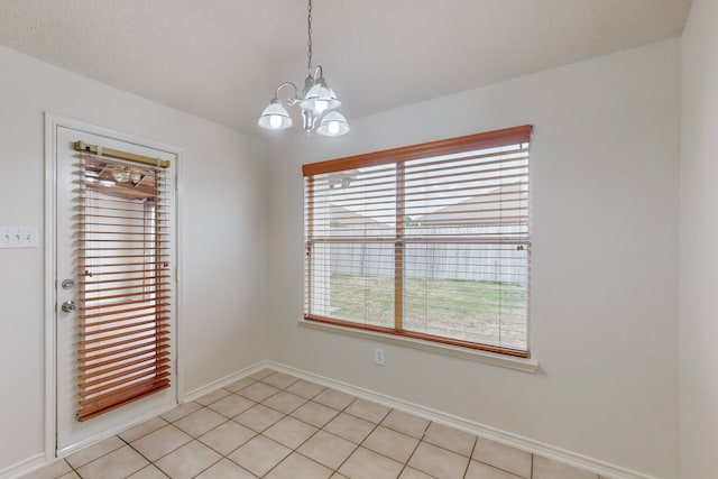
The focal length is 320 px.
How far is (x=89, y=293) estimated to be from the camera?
2.07m

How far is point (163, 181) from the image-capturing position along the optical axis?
8.11ft

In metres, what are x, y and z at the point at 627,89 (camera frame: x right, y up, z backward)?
(1.48, 0.83, -1.76)

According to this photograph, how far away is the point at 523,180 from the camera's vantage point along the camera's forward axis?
206 cm

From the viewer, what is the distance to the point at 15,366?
1.78m

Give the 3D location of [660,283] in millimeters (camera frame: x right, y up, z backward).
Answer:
(1597, -232, -1693)

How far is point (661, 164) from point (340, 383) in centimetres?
267

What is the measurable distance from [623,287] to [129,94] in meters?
3.39

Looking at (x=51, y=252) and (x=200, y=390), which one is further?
(x=200, y=390)

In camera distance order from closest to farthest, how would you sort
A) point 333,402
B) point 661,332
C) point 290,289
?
point 661,332, point 333,402, point 290,289

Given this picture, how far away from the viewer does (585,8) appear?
5.19ft

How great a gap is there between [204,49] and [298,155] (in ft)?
3.93

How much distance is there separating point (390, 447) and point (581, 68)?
2585 millimetres

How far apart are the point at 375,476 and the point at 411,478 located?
7.9 inches

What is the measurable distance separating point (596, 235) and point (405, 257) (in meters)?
1.22

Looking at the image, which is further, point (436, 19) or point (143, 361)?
point (143, 361)

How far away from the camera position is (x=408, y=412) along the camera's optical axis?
7.98ft

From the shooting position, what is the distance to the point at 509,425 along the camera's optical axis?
2068 millimetres

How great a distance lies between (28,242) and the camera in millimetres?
1829

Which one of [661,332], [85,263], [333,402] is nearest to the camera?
[661,332]

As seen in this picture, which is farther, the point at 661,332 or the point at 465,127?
the point at 465,127

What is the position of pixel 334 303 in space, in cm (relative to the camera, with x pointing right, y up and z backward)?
(-22, -58, -291)

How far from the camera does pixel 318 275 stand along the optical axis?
9.87 ft
